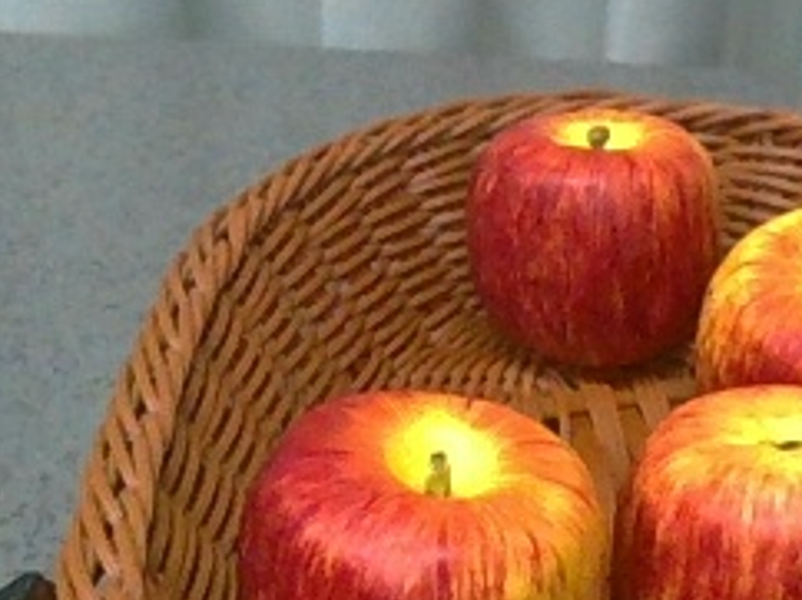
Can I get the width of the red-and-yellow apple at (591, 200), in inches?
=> 2.6in
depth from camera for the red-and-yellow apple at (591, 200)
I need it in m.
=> 0.340m
